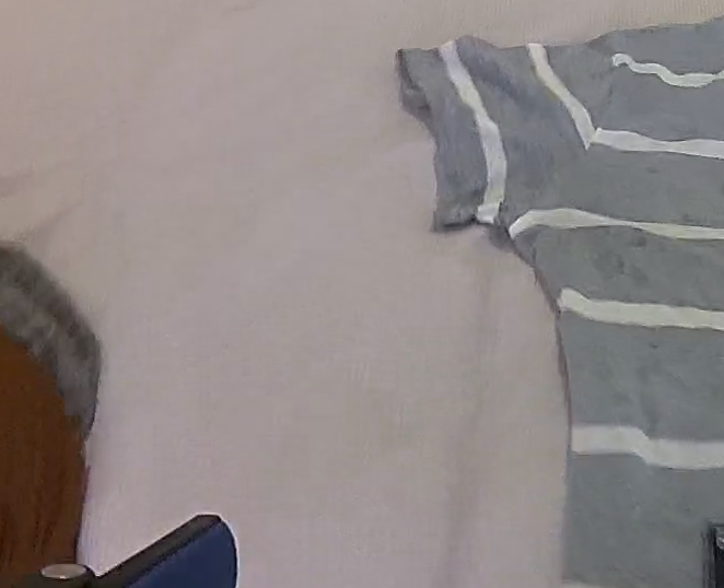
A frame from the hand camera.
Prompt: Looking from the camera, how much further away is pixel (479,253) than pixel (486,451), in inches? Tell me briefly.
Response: About 2.7 in.

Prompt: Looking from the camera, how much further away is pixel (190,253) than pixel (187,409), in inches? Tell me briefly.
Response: About 2.3 in.

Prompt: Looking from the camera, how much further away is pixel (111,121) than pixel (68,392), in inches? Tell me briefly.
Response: About 5.4 in.

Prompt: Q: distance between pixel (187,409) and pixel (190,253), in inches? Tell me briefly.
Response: Somewhere around 3.9 in.

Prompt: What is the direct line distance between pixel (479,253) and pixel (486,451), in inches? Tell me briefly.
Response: 4.5 in

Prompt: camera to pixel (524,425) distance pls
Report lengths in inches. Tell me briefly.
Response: It's 14.5 in away.

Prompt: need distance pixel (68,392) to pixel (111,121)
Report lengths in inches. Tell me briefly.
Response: About 8.4 in, straight-line.

